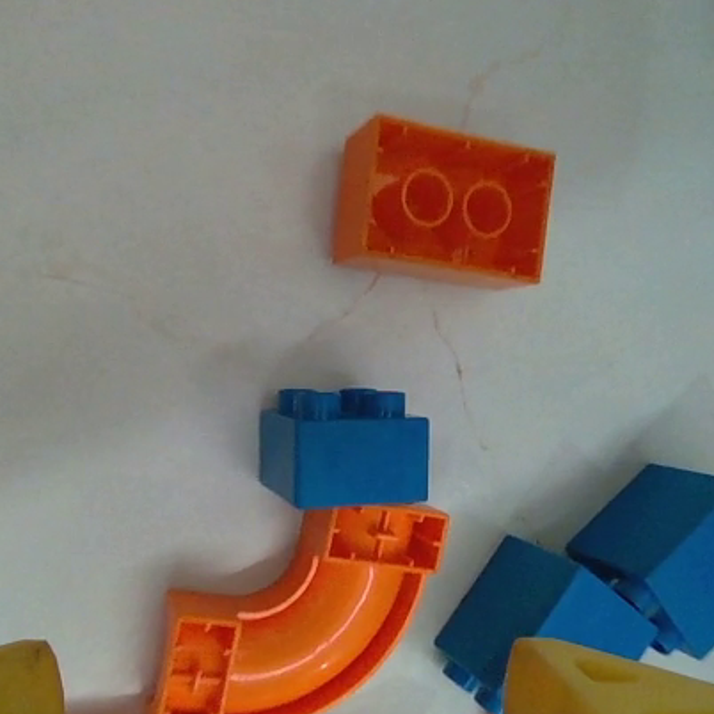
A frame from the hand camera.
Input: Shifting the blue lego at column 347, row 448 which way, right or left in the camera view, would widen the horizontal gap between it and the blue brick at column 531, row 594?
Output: Left.
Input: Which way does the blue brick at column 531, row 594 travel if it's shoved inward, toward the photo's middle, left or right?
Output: Left.
